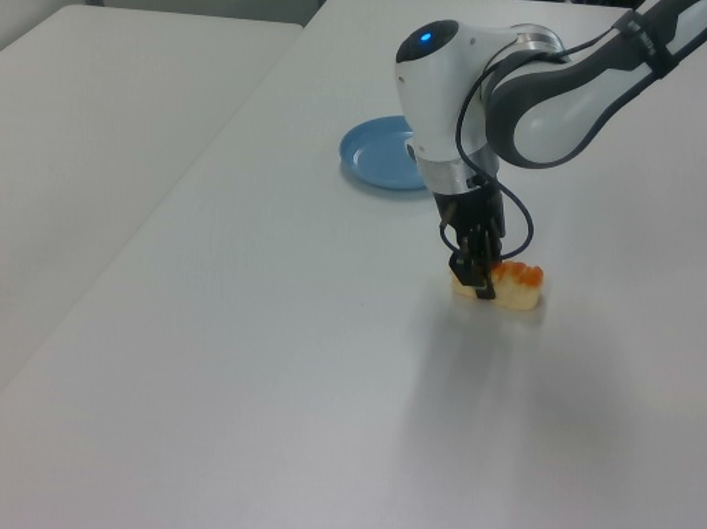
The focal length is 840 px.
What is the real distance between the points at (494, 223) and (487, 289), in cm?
8.5
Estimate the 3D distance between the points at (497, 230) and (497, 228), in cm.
0.2
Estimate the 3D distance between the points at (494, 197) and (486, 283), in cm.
12.7
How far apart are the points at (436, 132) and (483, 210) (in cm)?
12.3
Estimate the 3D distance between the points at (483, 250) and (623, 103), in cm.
27.3
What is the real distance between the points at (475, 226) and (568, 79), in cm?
24.2
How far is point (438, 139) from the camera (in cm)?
89.2
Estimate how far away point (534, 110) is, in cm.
77.1
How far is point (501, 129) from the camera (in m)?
0.80
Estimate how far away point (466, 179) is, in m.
0.91
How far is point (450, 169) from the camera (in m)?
0.91
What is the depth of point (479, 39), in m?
0.85
